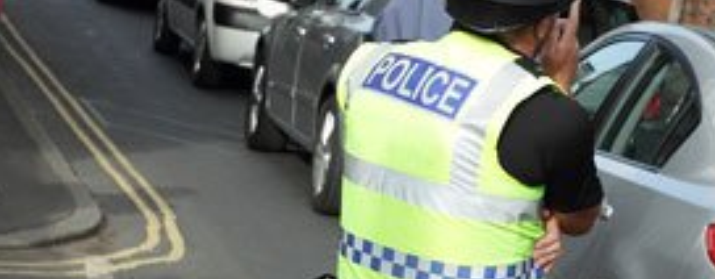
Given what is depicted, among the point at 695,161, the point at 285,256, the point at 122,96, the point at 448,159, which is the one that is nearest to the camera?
the point at 448,159

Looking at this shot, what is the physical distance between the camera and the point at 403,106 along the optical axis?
15.7ft

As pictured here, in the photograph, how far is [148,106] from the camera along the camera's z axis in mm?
17398

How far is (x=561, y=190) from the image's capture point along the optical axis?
471cm

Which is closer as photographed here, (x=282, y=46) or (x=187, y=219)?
(x=187, y=219)

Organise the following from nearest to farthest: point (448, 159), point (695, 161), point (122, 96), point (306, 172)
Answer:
point (448, 159) < point (695, 161) < point (306, 172) < point (122, 96)

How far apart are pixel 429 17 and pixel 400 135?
314 cm

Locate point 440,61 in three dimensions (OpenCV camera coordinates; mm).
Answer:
(157, -147, 4777)

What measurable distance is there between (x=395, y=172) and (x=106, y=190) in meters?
8.45

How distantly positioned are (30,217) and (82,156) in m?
2.95

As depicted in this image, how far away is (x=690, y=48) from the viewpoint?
8168mm

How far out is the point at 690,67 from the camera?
26.2 feet

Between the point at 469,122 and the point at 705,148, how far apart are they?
294 cm

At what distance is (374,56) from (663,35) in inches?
141

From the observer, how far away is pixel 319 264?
1162 cm

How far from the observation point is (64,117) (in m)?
15.9

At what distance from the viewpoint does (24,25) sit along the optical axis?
72.3 ft

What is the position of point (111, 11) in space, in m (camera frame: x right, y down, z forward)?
(-2.40, -1.25, 24.76)

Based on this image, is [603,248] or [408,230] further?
[603,248]

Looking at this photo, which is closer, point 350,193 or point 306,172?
point 350,193

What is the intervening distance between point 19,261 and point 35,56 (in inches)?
355

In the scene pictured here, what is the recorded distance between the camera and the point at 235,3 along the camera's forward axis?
18413 millimetres

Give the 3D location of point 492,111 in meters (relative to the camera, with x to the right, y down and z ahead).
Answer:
(0.25, -0.05, 4.65)
